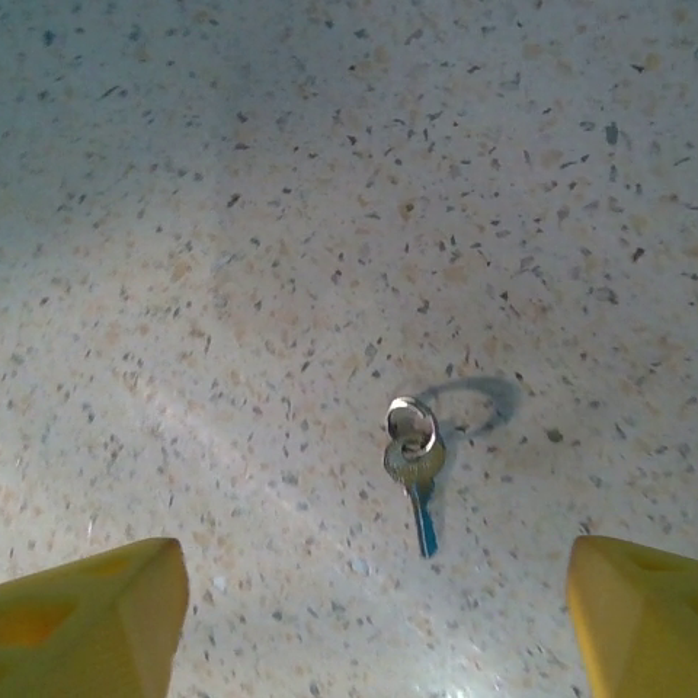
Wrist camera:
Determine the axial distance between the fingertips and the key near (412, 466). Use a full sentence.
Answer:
The forward distance from the fingertips along the gripper's pointing direction to the key near (412, 466) is 0.051 m.
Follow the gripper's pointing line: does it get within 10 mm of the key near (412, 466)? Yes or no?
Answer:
No.
